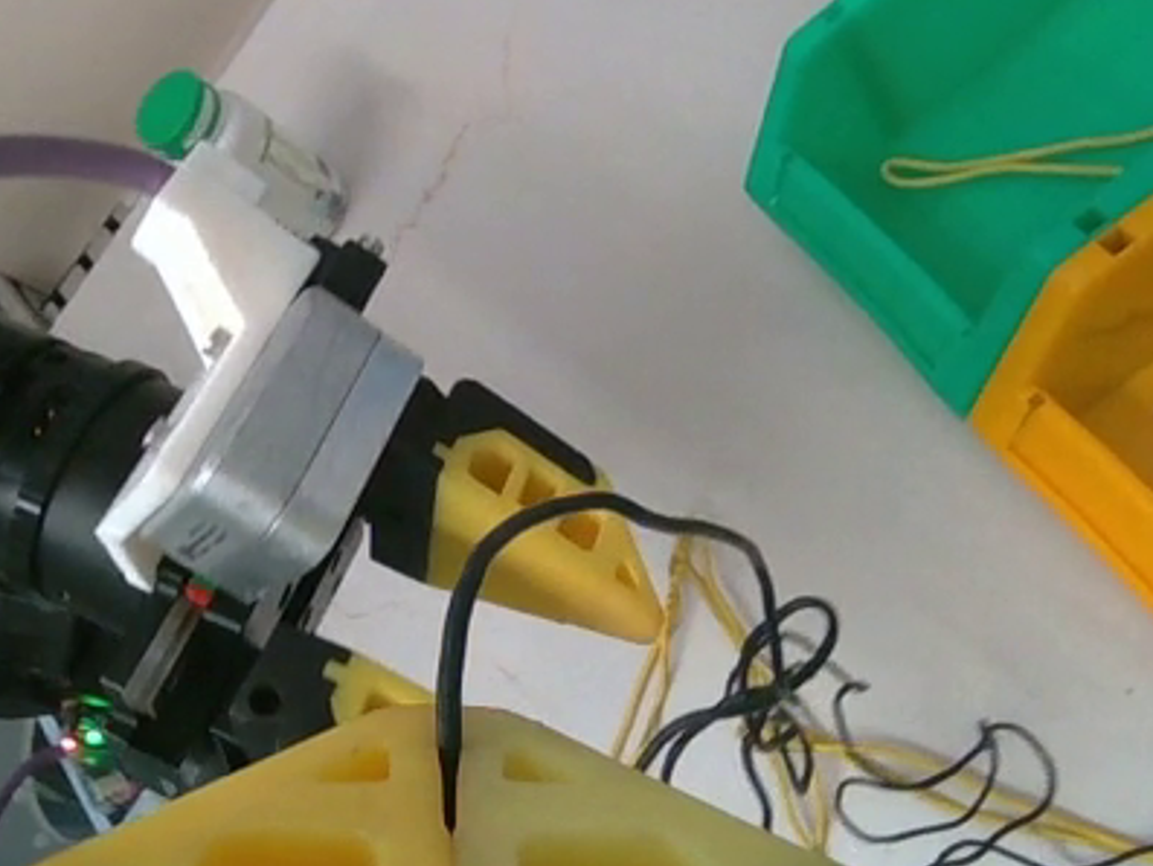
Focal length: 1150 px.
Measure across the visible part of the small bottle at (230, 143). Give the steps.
Physical size ≈ 11.1 cm
Edges: (145, 94), (344, 208)
Size in the image = √((344 - 145)² + (208 - 94)²) = 229 px
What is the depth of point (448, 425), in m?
0.251
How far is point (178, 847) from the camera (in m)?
0.069
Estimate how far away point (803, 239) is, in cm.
40.3
